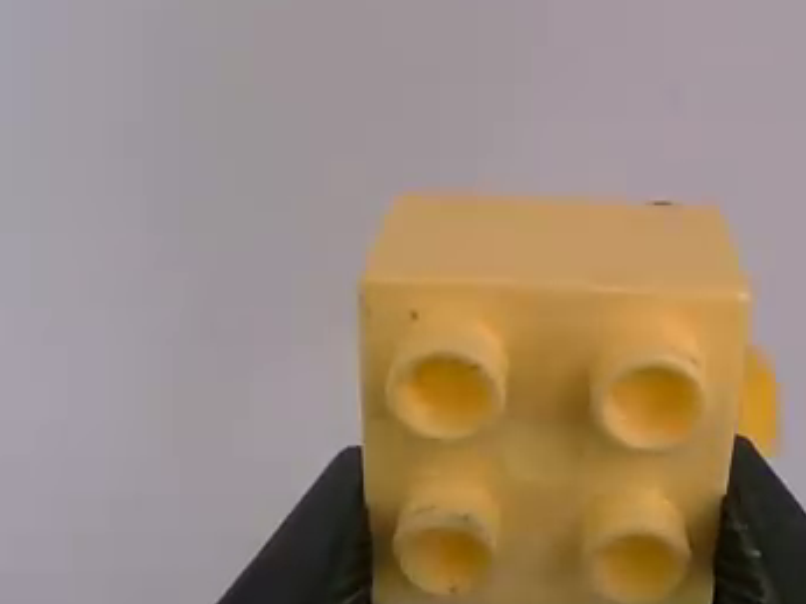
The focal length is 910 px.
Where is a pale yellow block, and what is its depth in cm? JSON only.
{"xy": [553, 346], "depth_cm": 7.8}
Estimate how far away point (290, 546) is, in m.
0.07
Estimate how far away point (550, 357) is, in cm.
7.8
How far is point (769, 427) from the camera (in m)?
0.23
